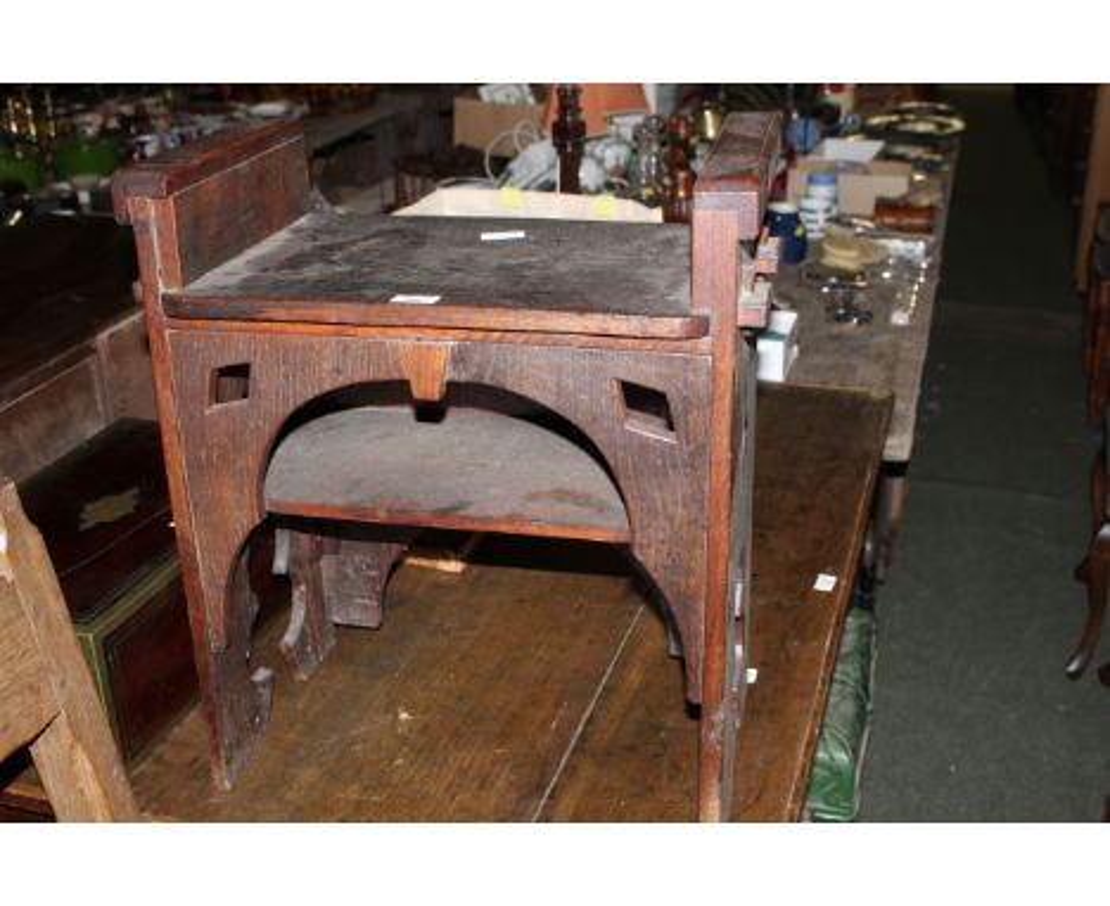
Q: closest to cam between the wooden box at (119,575) and the dark wooden furniture at (409,361)?
A: dark wooden furniture
Q: closest to cam between the spot at pixel (845,380) and the spot at pixel (240,238)?
A: spot at pixel (240,238)
Q: closest to cam between the dark stained seat top at (461,276) and the spot at pixel (838,439)?
A: dark stained seat top at (461,276)
Q: how far away is the spot at pixel (864,383) from the camera in this shot
Use m. Digits only.
A: 2.81
